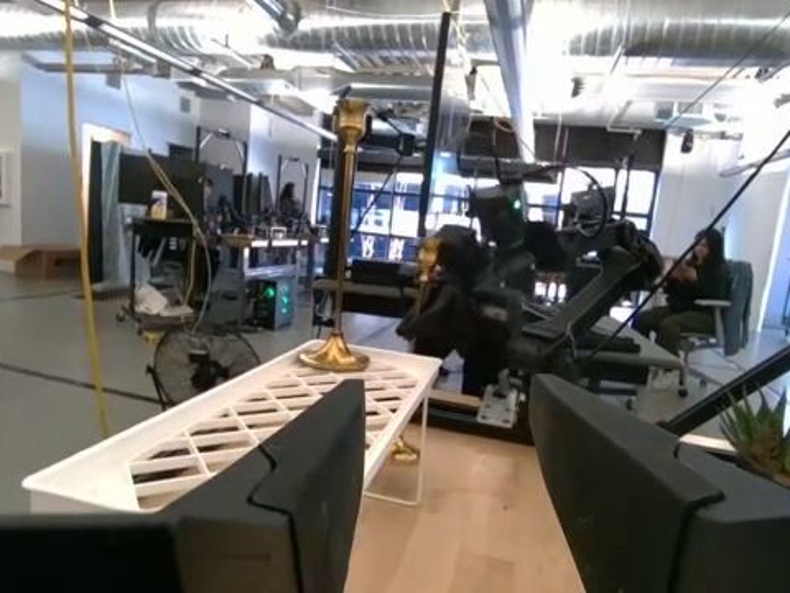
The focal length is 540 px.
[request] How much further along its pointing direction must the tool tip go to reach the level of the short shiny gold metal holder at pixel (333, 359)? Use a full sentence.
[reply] Along where the gripper points, the separation between its tips and the short shiny gold metal holder at pixel (333, 359) is 13.1 in.
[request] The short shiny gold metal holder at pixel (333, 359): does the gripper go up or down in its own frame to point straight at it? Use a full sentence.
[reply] In the gripper's frame, pointing straight at the short shiny gold metal holder at pixel (333, 359) requires the gripper to move down.
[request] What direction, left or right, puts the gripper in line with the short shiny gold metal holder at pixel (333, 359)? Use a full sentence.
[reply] To grasp the short shiny gold metal holder at pixel (333, 359), the jaws have to slide left.
